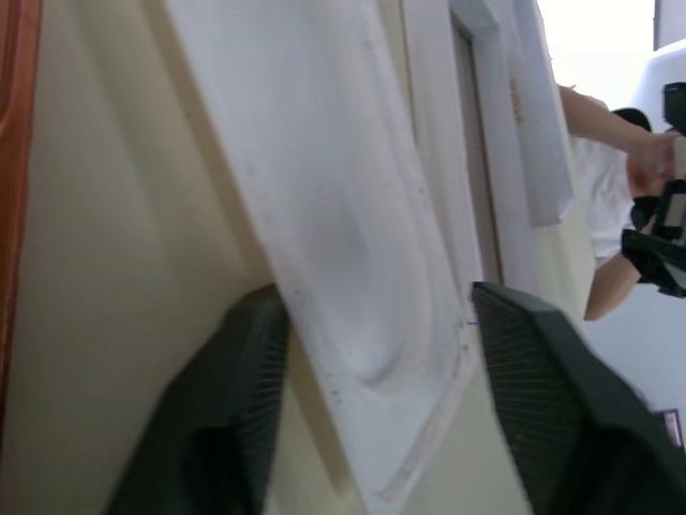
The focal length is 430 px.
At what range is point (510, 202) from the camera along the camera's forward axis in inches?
10.08

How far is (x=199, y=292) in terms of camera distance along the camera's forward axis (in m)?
0.084

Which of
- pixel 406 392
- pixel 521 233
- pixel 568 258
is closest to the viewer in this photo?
pixel 406 392

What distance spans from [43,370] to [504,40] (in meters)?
0.299

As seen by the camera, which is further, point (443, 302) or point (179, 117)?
point (443, 302)

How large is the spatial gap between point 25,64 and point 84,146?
0.045 ft

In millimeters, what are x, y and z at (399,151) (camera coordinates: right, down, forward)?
(20, -39, 154)

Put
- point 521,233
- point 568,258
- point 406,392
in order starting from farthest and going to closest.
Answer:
point 568,258 > point 521,233 > point 406,392

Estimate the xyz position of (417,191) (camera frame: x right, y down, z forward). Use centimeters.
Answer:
(2.7, -2.6, 15.9)

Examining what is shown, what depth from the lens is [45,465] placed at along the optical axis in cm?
6.2

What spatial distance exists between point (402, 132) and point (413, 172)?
1.5cm

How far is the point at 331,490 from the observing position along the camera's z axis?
9.9 cm

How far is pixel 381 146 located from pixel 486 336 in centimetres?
7.9

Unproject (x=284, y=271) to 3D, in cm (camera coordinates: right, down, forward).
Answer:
(-1.3, 0.2, 9.1)

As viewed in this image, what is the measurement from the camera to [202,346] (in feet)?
0.260

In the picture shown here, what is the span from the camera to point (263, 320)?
0.275 feet

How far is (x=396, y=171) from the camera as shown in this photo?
151mm

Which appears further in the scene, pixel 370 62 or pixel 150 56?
pixel 370 62

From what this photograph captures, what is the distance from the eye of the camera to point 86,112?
7.2 cm

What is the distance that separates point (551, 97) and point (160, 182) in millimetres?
338

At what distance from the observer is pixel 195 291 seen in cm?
8.3

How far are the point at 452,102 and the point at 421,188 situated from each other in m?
0.047

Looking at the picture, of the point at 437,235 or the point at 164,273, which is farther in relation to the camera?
the point at 437,235
